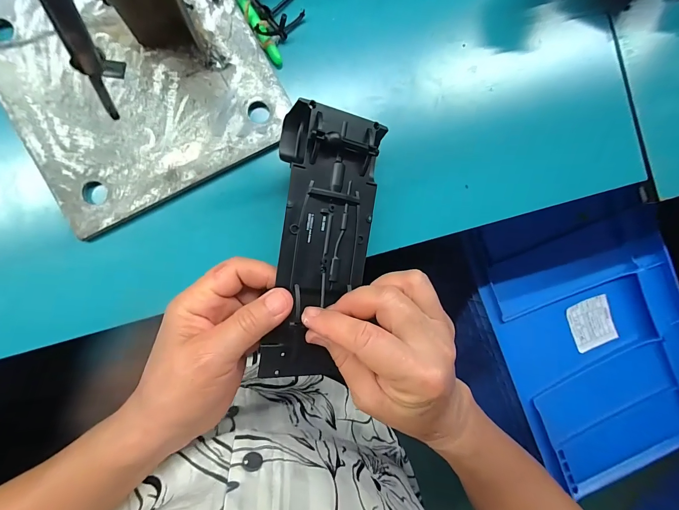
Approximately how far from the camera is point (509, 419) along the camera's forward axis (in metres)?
0.517

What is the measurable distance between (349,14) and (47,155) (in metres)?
0.280

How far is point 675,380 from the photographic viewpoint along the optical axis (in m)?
0.497

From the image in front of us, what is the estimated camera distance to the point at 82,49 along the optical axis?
14.5 cm

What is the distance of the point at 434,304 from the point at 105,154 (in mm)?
273

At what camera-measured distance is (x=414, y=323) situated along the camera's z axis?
0.194 metres

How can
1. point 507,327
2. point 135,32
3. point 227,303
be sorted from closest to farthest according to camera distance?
1. point 227,303
2. point 135,32
3. point 507,327

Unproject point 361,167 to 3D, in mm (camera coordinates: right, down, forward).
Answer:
(16, -65, 238)

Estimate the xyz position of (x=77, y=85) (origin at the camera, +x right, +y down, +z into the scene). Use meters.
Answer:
(-0.206, -0.133, 0.251)

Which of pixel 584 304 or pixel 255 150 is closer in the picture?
pixel 255 150

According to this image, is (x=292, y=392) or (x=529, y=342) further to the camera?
(x=529, y=342)

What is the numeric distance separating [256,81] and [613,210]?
1.734ft

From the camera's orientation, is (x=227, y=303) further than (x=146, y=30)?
No

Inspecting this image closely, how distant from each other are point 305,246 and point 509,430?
0.512m

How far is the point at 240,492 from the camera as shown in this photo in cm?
18.8

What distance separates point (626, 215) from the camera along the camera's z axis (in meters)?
0.485

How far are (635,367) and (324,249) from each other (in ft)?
1.829

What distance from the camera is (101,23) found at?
0.255 meters

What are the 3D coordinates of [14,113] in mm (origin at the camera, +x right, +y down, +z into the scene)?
(-247, -107, 244)

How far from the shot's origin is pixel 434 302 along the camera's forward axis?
0.683 ft

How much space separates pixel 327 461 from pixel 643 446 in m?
0.553

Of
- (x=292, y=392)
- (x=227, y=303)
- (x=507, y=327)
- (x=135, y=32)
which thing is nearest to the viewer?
(x=227, y=303)

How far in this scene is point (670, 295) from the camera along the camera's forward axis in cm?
48.5
